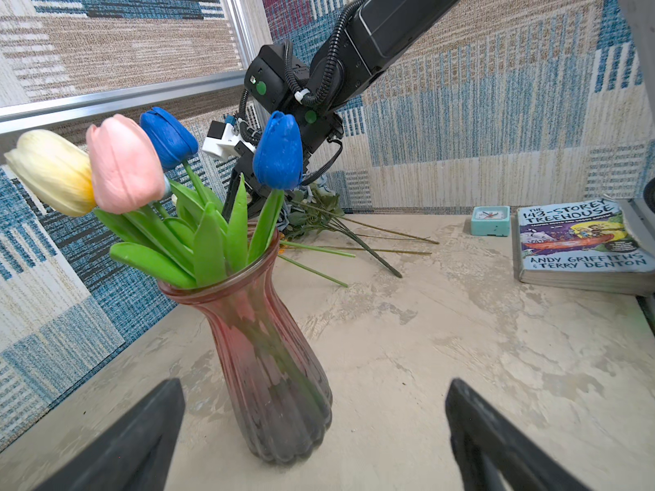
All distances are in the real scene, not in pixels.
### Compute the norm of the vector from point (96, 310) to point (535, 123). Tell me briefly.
Roughly 0.883 metres in a straight line.

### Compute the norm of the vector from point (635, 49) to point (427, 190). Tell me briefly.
Roughly 0.371 metres in a straight line.

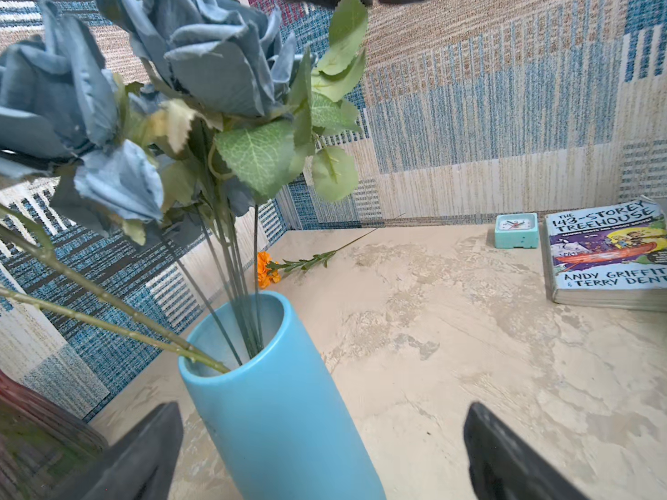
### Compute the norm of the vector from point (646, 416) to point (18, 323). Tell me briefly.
Roughly 0.744 metres in a straight line.

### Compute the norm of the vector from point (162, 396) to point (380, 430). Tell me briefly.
Roughly 0.341 metres in a straight line.

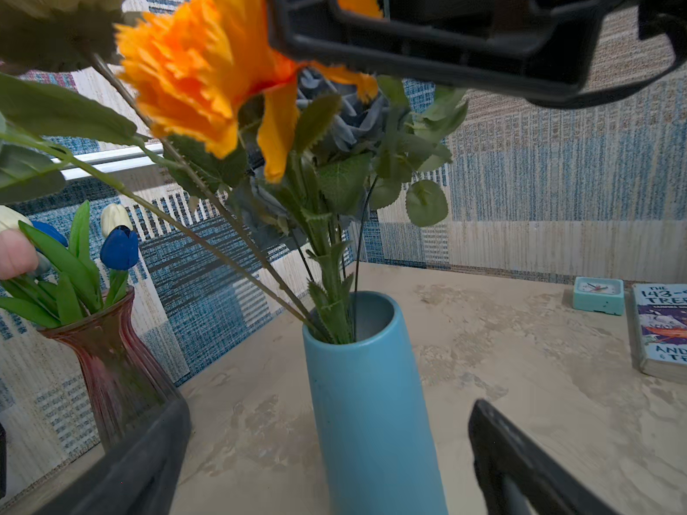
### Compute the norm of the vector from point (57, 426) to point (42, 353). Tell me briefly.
Roughly 0.110 metres in a straight line.

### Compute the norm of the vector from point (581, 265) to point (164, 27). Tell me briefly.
Roughly 0.758 metres in a straight line.

